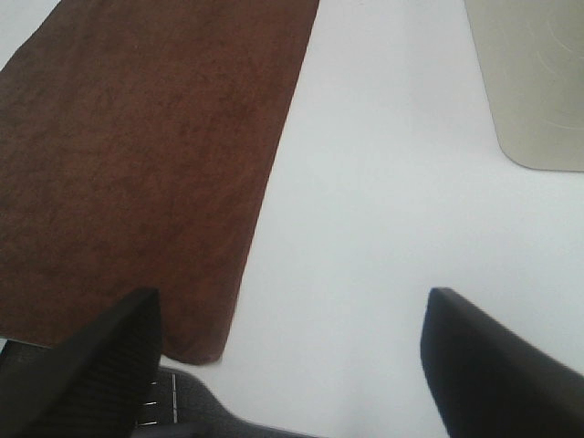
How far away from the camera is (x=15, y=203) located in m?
0.418

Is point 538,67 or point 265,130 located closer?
point 538,67

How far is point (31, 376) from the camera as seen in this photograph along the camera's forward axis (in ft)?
0.250

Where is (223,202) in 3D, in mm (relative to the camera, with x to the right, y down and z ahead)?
(-63, -1, 415)

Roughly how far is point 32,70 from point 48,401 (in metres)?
0.546

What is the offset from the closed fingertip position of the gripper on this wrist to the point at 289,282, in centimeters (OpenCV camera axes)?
(-0.2, 3.3, 24.9)

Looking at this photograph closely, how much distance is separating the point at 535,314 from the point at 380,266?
120mm

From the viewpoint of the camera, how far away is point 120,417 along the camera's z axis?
0.095 metres

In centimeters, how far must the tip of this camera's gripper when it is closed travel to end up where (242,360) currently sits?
23.4

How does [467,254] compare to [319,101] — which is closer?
[467,254]

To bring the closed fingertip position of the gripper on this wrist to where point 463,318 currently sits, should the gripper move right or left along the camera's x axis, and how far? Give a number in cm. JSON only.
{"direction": "right", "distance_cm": 3.7}

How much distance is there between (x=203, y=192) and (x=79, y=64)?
0.238m

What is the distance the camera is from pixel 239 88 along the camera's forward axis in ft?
1.628

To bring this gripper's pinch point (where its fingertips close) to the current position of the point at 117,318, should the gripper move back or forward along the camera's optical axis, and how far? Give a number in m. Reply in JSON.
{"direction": "back", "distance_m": 0.023}

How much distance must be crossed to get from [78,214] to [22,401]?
37.3 cm

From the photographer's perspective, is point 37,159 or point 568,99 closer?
point 568,99

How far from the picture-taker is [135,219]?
0.406 m

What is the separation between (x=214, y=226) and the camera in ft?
1.314

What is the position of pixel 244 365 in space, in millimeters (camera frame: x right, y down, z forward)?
(-35, 118, 334)

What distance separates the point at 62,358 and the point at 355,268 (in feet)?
1.012

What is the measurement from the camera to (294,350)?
0.339 meters

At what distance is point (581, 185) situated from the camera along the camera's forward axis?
41.6 cm

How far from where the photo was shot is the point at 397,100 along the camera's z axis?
48.4 cm

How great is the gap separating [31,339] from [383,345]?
26.7cm

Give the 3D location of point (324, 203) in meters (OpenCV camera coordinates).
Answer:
(0.029, 0.001, 0.411)
